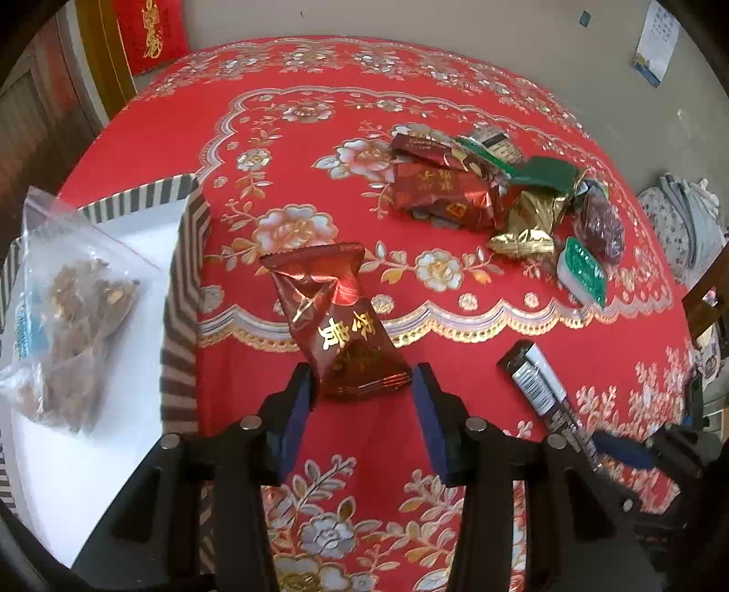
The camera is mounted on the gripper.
need distance the surface at column 430, row 238 to the surface at column 532, row 282
Use centimeters.

8.0

Give the depth of the surface at column 464, row 101 relative to the camera. Use centimeters.

26.9

Could you tell me how far apart the surface at column 325, row 80 and the surface at column 464, row 101 really are? Use centimeters.

17.1

Which one is more in the foreground, the surface at column 325, row 80 or the surface at column 532, row 282?

surface at column 532, row 282

Less than 16cm from the camera: is that where the surface at column 408, row 90 is? Return a boolean.

false

What is the direct line distance between the surface at column 408, row 90 and the surface at column 546, row 237? Use centimeters.

24.6

Can you tell if the surface at column 546, row 237 is more than 30cm away from the camera? Return a boolean.

false

